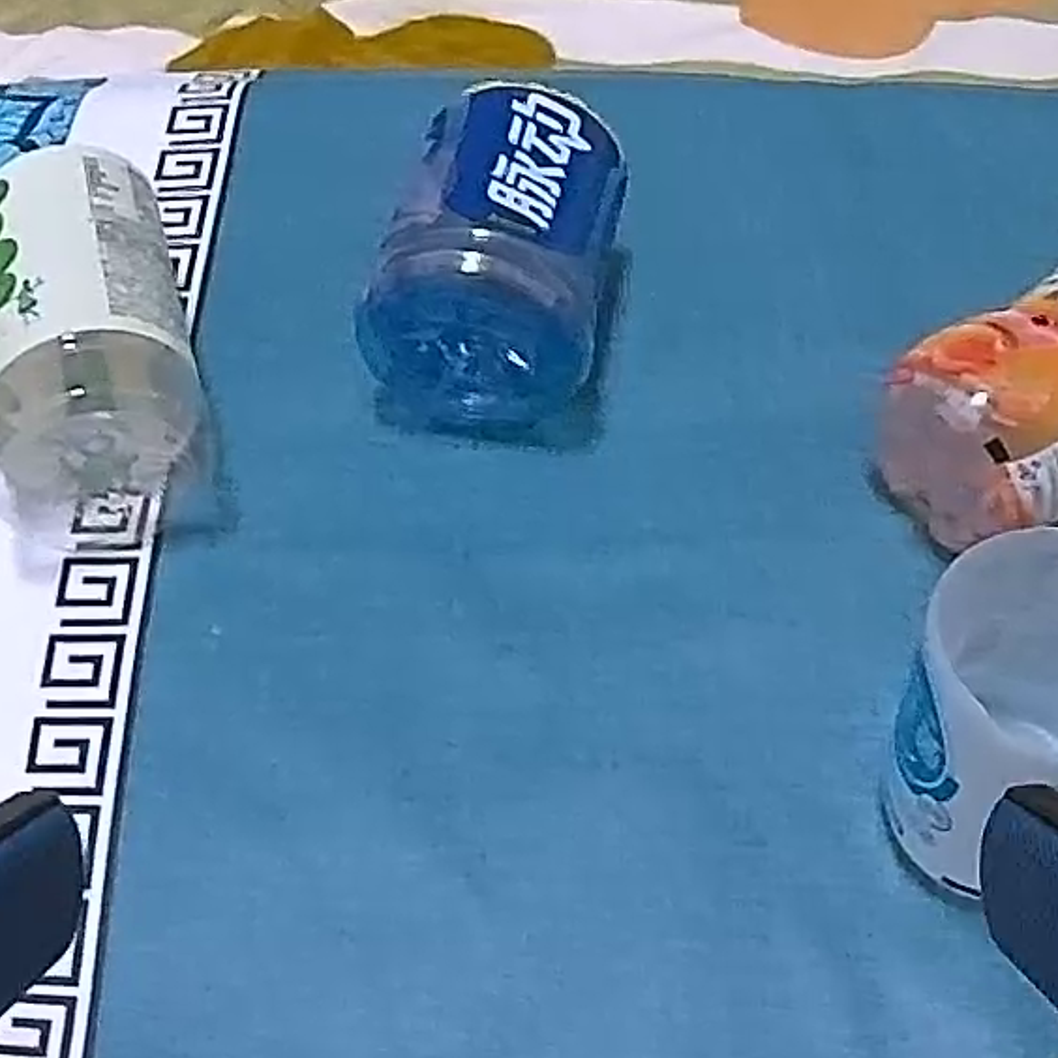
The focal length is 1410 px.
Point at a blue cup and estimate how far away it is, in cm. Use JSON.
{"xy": [499, 263], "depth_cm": 35.9}
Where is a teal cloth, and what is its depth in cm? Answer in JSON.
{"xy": [559, 685], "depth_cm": 34.7}
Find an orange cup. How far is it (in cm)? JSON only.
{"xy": [1045, 387], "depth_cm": 33.4}
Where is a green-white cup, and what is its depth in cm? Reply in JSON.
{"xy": [72, 329], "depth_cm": 33.9}
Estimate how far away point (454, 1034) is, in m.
0.29
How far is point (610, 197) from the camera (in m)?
0.39
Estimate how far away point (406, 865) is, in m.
0.32
